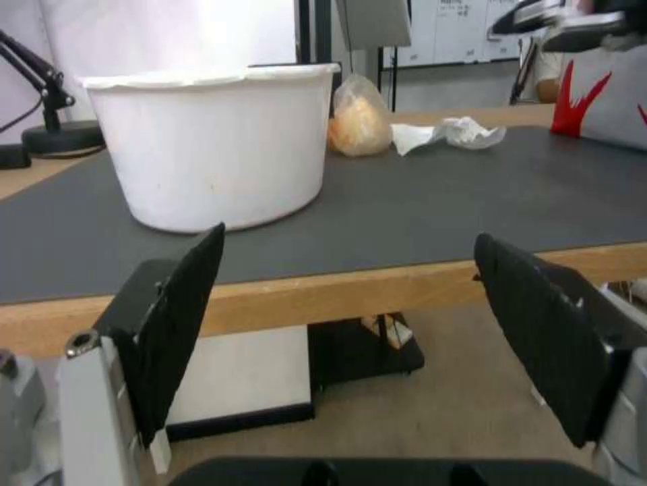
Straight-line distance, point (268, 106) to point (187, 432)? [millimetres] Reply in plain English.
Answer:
From point (268, 106) to point (187, 432) it is 1098 mm.
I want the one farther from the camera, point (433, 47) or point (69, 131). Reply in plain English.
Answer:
Out of point (433, 47) and point (69, 131), the one further from the camera is point (433, 47).
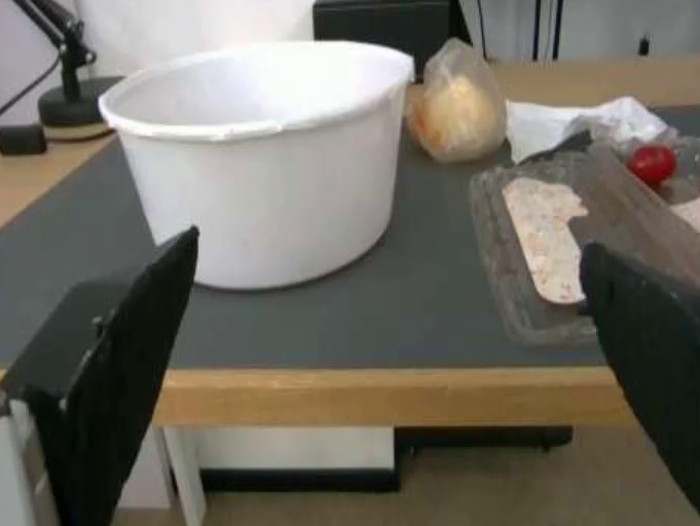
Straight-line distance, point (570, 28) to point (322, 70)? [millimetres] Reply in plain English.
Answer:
From point (570, 28) to point (322, 70) it is 3104 mm.
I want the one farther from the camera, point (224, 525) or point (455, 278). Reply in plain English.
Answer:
Out of point (224, 525) and point (455, 278), the one further from the camera is point (224, 525).
